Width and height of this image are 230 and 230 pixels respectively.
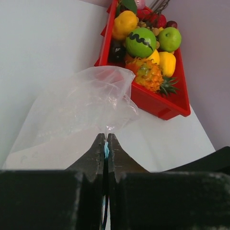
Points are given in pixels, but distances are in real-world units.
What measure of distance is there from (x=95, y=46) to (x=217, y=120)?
506 millimetres

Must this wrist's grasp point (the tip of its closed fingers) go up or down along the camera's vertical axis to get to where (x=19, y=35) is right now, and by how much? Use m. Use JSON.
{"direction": "up", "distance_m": 0.196}

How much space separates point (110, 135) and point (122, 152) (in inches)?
1.50

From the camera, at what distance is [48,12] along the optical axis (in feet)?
1.643

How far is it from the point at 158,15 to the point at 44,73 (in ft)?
1.550

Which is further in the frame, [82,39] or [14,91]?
[82,39]

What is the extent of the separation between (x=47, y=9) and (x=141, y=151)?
45.3cm

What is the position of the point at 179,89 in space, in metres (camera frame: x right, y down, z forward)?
(0.196, -0.079, 0.584)

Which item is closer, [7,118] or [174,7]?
[7,118]

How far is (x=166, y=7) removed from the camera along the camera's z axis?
0.769 m

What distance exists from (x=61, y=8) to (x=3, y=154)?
1.480ft

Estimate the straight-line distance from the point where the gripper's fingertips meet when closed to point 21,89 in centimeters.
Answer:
27.6

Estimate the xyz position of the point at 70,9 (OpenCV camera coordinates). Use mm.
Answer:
(-135, -319, 561)

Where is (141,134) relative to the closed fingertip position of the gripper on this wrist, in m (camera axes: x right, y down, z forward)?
(0.075, 0.032, 0.343)

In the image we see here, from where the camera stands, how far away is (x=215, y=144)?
2.333 ft

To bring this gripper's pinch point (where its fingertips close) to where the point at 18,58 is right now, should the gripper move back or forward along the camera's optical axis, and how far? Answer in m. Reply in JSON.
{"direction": "forward", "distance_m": 0.233}

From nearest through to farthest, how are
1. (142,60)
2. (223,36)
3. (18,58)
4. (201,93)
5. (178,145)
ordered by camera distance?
(18,58) < (142,60) < (178,145) < (223,36) < (201,93)

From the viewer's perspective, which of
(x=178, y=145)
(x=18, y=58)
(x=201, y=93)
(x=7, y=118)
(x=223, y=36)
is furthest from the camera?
(x=201, y=93)

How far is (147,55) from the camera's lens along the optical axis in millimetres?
498

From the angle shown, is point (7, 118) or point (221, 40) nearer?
point (7, 118)

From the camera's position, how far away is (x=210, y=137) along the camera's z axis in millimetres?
720

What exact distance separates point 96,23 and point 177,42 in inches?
10.85

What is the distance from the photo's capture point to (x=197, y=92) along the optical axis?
2.400 feet

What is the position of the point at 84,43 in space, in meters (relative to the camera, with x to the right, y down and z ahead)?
(-0.087, -0.203, 0.528)

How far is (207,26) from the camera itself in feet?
2.182

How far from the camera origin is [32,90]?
368 mm

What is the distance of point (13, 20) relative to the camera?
0.418 metres
